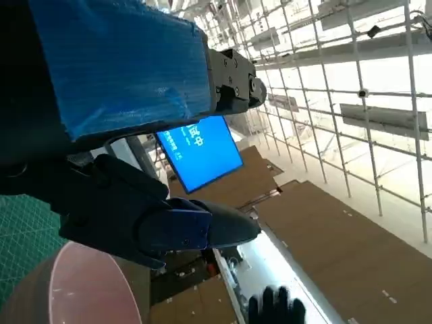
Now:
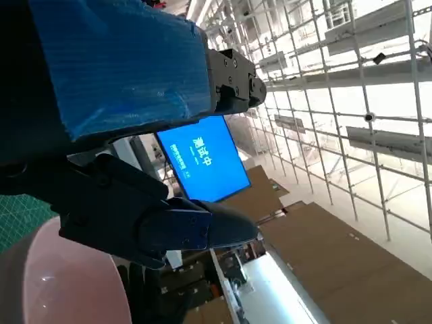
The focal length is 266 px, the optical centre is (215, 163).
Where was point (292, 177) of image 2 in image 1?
[286, 156]
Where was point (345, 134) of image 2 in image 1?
[339, 112]
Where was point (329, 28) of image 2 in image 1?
[322, 1]
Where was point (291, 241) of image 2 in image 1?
[286, 220]
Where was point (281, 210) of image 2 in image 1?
[276, 190]
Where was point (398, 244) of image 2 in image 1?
[390, 219]
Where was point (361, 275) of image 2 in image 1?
[354, 250]
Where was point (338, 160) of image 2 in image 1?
[332, 138]
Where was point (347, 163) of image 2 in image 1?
[341, 140]
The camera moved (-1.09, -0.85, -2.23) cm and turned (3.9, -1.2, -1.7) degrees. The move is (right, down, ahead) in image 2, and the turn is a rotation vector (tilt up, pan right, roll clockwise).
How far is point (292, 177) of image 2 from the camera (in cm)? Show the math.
In image 1: (286, 156)
Lens distortion: small
Corrected for the turn = (286, 156) rotated by (-3.9, 1.2, 1.7) degrees = (292, 176)
Shift in y = 176 − 177 = -1 px, too small to triangulate
Estimated depth ≈ 508.1 cm
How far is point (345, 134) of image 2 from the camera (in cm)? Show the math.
In image 1: (339, 112)
Lens distortion: small
Corrected for the turn = (339, 112) rotated by (-3.9, 1.2, 1.7) degrees = (346, 134)
Shift in x = 346 − 345 = 1 px, too small to triangulate
Estimated depth ≈ 349.7 cm
